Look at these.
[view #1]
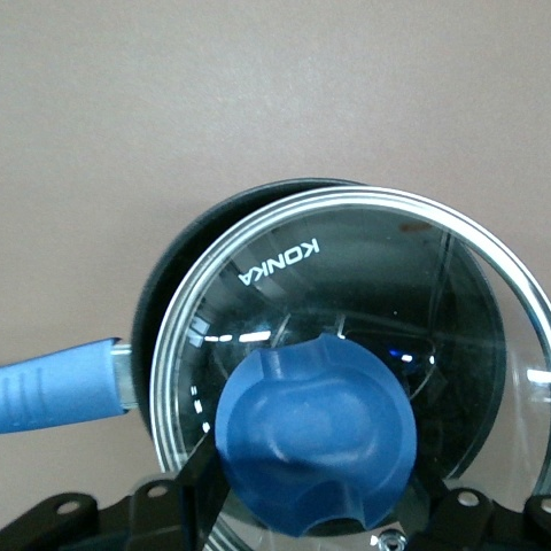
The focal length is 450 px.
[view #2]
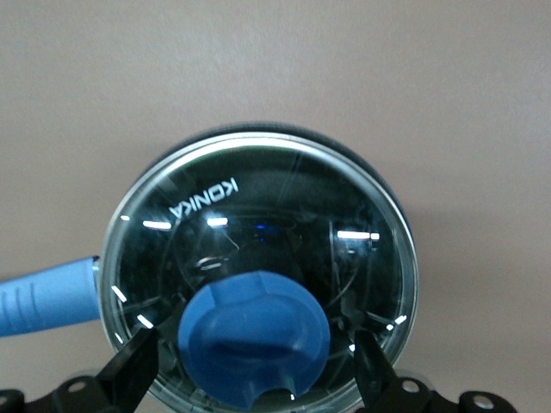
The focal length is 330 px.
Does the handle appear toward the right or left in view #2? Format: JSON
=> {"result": "left"}
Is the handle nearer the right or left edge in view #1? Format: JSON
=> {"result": "left"}
